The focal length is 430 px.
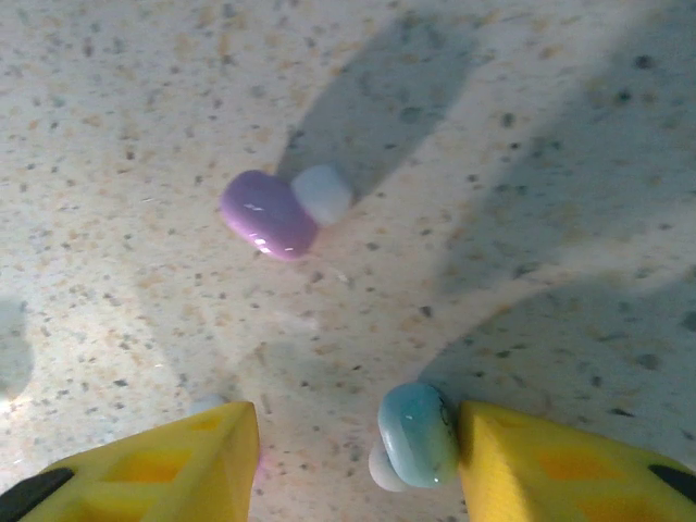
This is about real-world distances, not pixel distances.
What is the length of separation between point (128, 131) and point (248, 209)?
0.049 metres

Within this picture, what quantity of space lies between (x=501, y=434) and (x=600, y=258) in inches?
1.41

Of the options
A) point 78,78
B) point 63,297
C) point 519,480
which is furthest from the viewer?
point 63,297

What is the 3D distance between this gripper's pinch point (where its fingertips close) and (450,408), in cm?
2.1

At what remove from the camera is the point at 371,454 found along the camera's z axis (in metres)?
0.104

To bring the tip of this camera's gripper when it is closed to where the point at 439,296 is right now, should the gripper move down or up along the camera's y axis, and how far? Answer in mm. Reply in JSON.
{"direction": "up", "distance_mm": 28}

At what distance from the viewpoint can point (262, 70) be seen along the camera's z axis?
0.295 feet

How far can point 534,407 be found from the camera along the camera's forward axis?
0.087 metres

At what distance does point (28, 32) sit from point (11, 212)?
54 mm

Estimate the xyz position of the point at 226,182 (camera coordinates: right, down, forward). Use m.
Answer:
(-0.029, -0.020, 0.100)

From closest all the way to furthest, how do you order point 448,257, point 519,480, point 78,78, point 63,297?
point 519,480 → point 448,257 → point 78,78 → point 63,297

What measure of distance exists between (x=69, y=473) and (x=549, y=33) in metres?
0.102

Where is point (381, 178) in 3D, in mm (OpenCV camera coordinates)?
(6, -18, 86)

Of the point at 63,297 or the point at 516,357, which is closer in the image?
the point at 516,357

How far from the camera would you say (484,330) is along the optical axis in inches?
3.40

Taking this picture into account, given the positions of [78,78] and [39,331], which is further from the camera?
[39,331]

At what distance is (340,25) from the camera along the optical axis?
82mm

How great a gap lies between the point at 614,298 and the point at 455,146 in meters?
0.040

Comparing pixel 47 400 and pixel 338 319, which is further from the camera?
pixel 47 400

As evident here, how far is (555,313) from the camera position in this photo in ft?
0.264

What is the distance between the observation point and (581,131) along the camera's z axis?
0.235 feet

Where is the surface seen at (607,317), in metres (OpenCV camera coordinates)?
(0.047, 0.009, 0.077)

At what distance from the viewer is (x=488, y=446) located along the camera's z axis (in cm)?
7.3

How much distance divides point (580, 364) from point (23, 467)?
0.207 m

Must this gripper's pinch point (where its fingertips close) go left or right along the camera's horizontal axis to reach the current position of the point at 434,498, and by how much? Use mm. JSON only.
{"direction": "right", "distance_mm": 19}

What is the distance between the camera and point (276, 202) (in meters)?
0.082

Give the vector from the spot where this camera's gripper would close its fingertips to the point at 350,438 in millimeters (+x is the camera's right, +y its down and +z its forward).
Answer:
(-1, 9, 13)
